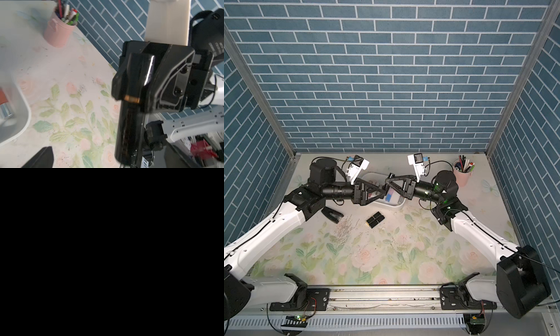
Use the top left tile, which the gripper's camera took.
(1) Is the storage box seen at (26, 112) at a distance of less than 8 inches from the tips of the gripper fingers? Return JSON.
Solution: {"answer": false}
